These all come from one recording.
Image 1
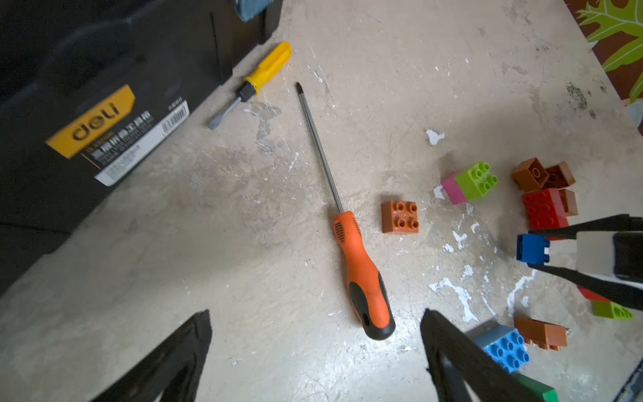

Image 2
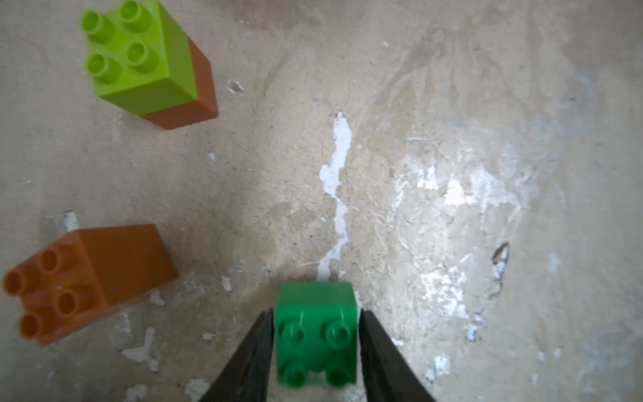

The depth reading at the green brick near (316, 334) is 8.4 centimetres.
